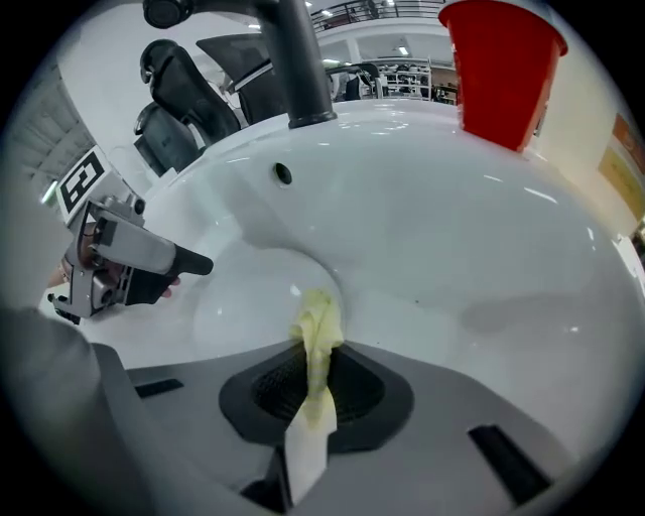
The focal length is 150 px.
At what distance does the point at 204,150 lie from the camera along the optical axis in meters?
0.577

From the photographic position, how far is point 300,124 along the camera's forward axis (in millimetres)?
101
